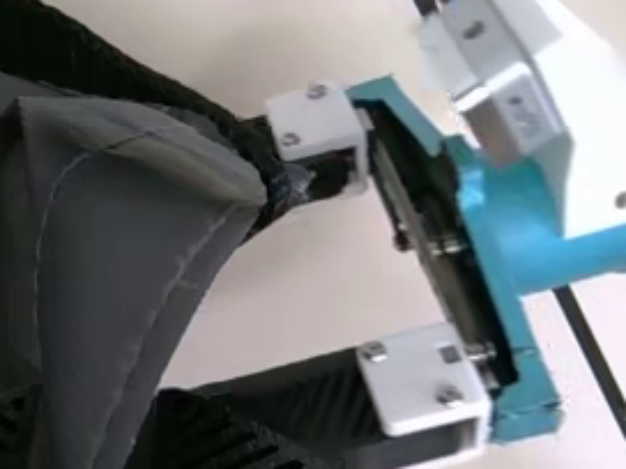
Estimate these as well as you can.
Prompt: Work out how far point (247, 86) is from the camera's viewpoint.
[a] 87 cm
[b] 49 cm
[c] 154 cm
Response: [b]

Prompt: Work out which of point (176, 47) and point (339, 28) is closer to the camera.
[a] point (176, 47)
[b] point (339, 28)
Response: [a]

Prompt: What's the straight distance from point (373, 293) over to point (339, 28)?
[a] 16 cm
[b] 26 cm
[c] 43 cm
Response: [a]

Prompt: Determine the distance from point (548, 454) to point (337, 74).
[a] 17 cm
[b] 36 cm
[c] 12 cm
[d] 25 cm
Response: [d]

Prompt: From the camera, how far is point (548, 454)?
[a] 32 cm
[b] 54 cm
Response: [b]

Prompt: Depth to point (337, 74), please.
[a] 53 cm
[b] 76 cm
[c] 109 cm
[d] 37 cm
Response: [a]

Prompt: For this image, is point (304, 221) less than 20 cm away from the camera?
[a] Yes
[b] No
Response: [b]

